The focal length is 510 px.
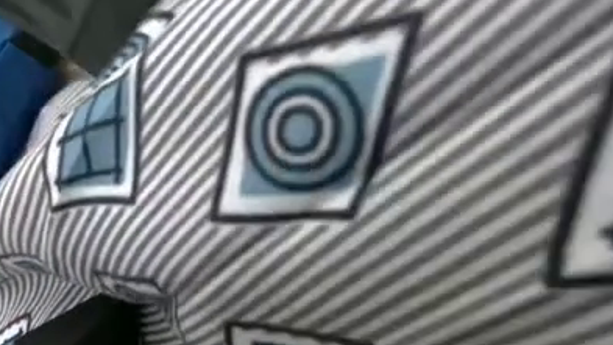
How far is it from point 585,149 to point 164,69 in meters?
0.054

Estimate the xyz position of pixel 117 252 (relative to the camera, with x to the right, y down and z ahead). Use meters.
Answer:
(-0.030, 0.013, 0.076)

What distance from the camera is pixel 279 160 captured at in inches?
2.59

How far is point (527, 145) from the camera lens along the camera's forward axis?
0.056m

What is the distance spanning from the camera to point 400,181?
6.1 centimetres

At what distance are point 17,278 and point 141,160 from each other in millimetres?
52

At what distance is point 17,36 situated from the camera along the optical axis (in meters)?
0.328

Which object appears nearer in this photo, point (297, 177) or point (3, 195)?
point (297, 177)

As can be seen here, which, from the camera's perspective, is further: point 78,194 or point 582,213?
point 78,194

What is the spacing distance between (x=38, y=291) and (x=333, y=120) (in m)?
0.076

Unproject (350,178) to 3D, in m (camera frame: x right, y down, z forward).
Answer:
(0.005, 0.001, 0.063)

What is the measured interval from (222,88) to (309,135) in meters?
0.015

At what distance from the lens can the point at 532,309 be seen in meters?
0.056

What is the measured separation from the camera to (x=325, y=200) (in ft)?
0.209

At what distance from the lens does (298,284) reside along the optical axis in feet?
0.214

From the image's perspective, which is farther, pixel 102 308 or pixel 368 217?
pixel 102 308

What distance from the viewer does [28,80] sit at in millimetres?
339

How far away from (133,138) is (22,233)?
3.6 centimetres

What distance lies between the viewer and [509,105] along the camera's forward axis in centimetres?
5.7

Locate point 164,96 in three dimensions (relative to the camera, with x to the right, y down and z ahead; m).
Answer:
(-0.021, -0.011, 0.073)
